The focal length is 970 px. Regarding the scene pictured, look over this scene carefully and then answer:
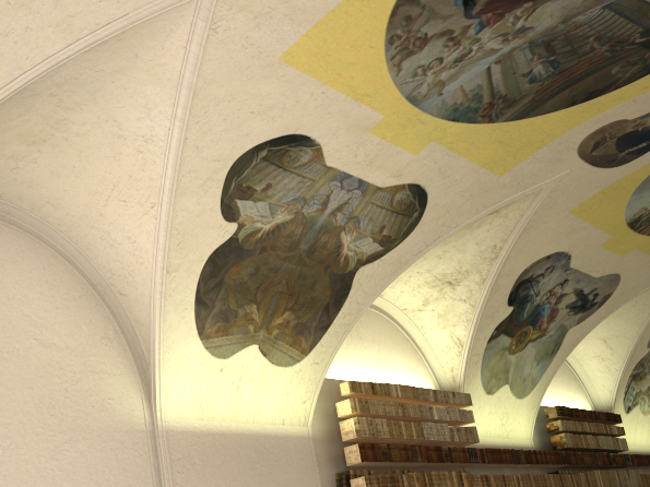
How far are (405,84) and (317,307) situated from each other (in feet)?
12.4

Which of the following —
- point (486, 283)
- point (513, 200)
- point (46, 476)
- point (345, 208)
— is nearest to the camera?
point (46, 476)

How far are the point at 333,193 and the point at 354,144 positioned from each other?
83 cm

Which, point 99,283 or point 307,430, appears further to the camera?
point 307,430

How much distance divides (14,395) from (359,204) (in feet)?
17.5

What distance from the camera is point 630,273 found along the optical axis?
799 inches

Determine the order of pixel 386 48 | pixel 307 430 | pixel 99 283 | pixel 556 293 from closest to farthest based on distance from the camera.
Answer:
pixel 386 48, pixel 99 283, pixel 307 430, pixel 556 293

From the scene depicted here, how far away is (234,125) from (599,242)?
965 cm

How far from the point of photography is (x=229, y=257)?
1231 cm

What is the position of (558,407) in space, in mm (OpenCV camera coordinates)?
(5044, 3550, 20857)

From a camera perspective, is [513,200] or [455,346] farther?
[455,346]

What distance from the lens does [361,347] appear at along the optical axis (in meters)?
16.5

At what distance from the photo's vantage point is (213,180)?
11.4m

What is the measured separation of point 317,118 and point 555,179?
5.35 m

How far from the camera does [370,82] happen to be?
11462 millimetres

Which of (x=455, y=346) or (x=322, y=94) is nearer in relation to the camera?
(x=322, y=94)

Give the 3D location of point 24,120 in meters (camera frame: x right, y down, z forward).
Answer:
(-3.06, -1.25, 9.89)

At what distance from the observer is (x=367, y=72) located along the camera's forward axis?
11.3 metres

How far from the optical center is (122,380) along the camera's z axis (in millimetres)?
11794

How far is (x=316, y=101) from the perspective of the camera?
37.1ft

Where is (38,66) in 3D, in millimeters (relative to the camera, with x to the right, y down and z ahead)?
(-2643, -1634, 9010)

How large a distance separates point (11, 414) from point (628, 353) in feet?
56.4

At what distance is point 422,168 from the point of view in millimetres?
13490
